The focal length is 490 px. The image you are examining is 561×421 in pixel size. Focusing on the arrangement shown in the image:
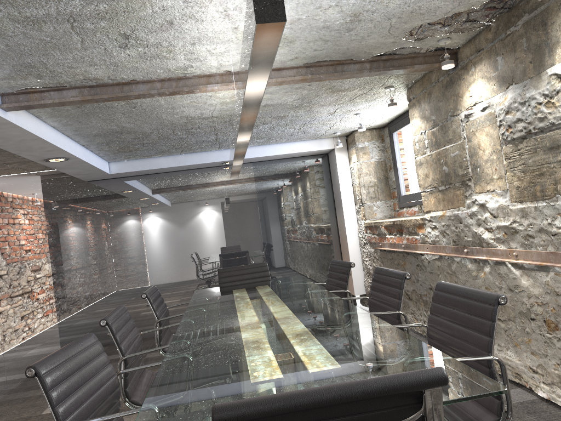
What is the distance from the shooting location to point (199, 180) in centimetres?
616

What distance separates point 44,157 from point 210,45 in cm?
236

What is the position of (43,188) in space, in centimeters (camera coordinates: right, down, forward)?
(-290, -26, 593)

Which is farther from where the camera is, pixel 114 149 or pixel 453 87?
pixel 114 149

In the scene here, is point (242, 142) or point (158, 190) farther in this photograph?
point (158, 190)

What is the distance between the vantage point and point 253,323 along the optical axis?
92.4 inches

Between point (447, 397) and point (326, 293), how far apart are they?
188 centimetres

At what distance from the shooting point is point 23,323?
4906 mm

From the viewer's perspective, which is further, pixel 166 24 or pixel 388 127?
pixel 388 127

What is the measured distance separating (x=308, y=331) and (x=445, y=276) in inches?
81.2

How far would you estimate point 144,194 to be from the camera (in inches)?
239

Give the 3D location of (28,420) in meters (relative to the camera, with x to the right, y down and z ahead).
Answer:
(-1.83, 1.52, 3.52)

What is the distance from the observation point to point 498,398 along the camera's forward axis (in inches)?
62.7

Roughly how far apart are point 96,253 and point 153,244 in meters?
0.70

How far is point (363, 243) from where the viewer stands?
5.79 m

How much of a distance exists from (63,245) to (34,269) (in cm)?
61

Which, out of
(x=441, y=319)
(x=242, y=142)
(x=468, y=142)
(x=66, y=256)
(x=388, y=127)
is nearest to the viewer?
(x=441, y=319)

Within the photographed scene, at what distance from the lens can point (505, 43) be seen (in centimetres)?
267

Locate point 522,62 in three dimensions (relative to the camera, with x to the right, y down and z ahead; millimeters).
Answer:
(1268, -775, 2542)

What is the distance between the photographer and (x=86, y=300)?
5930 mm

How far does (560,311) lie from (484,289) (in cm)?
70

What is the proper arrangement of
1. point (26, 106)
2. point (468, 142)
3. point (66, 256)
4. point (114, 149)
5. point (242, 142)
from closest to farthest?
point (242, 142) → point (26, 106) → point (468, 142) → point (114, 149) → point (66, 256)

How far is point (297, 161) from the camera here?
20.7 feet
